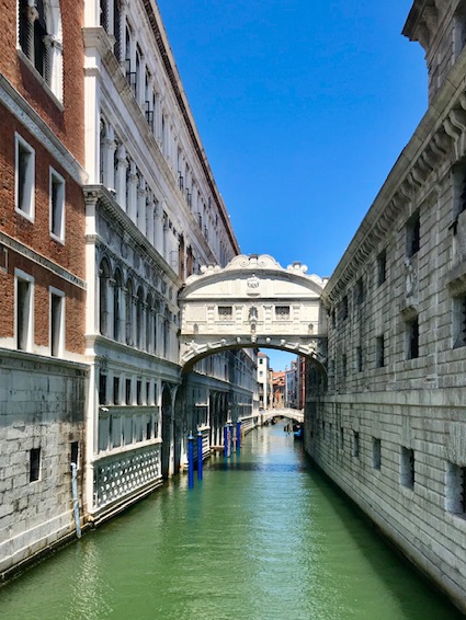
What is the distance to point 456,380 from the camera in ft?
37.3

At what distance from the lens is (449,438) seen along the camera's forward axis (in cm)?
1165

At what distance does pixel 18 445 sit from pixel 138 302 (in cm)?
1056

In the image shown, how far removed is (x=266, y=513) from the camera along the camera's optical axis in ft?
70.1

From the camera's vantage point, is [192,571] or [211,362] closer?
[192,571]

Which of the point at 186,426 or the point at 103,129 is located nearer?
the point at 103,129

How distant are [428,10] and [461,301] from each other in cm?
798

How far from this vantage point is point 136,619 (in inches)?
444

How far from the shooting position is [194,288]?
98.6 ft

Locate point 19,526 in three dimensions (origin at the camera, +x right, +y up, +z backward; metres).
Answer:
(-3.83, -3.88, -13.05)

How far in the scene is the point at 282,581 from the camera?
540 inches

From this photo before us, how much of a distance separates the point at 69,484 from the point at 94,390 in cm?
248

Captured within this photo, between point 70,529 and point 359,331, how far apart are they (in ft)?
33.8

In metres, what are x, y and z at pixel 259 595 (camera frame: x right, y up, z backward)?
(0.46, -5.02, -12.75)

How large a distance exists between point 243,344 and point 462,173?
18.5 metres

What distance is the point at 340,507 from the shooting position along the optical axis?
21876 millimetres

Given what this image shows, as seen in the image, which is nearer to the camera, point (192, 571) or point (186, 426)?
point (192, 571)

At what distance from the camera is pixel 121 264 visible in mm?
20477

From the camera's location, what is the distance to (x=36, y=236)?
1417 centimetres

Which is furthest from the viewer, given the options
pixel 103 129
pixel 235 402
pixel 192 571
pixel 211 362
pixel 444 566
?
pixel 235 402

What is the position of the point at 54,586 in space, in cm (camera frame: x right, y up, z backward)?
(-309, -478, -1259)

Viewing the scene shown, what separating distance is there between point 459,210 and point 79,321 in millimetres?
9180

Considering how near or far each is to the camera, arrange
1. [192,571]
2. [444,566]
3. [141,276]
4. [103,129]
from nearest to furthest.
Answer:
[444,566], [192,571], [103,129], [141,276]
